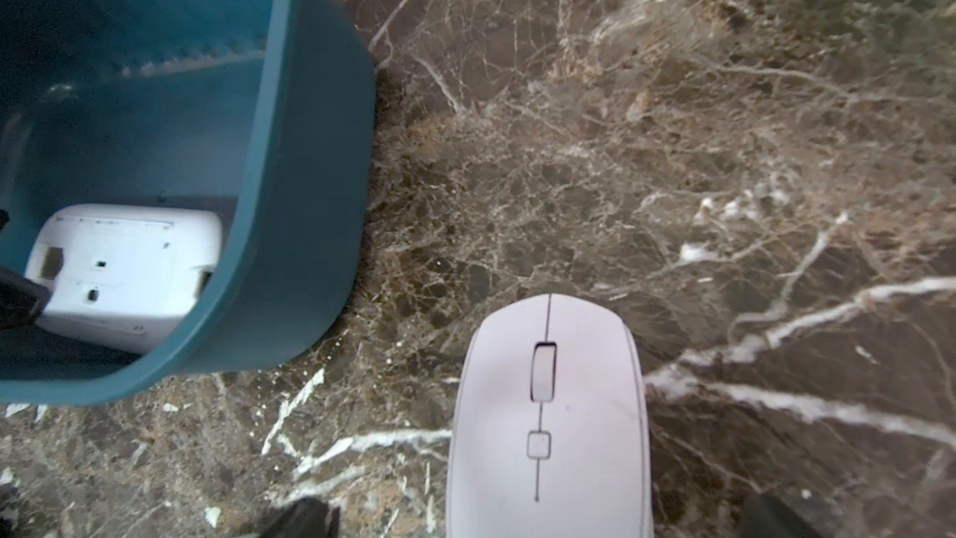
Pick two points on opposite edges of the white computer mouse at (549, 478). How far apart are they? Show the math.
Actual size ≈ 5.5 cm
Opposite edges: (448, 483), (649, 475)
Size in the image = sqrt((649 - 448)^2 + (483 - 475)^2) = 201 px
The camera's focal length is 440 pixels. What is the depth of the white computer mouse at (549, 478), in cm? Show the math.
Depth = focal length * actual size / size in the image = 440 * 5.5 / 201 = 12.0 cm
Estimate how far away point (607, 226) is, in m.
0.16
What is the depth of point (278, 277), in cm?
12.8
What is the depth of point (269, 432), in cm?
17.1
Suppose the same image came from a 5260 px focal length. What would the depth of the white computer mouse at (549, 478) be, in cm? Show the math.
Depth = focal length * actual size / size in the image = 5260 * 5.5 / 201 = 143.9 cm
